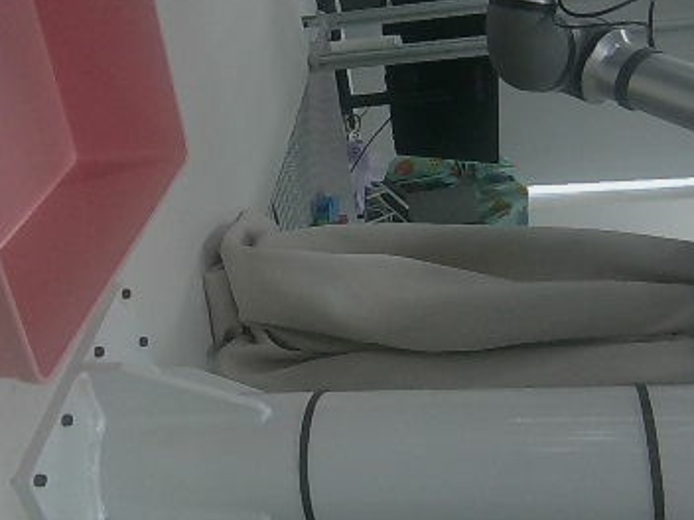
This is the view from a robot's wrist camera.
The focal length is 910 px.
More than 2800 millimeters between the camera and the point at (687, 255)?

Nope.

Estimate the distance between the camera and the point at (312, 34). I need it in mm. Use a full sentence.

The camera is separated from the point at (312, 34) by 2081 millimeters.

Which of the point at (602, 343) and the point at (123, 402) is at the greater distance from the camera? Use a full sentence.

From the camera's viewpoint, the farther of the point at (602, 343) and the point at (123, 402) is the point at (602, 343).

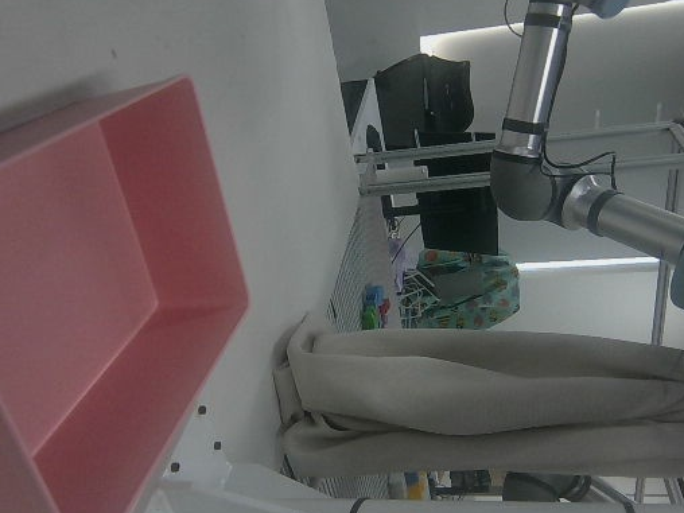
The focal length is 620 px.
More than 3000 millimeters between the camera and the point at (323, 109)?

Nope.

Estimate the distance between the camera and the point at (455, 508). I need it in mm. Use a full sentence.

The camera is separated from the point at (455, 508) by 610 millimeters.

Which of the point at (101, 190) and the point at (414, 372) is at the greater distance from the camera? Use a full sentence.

From the camera's viewpoint, the farther of the point at (101, 190) and the point at (414, 372) is the point at (414, 372).

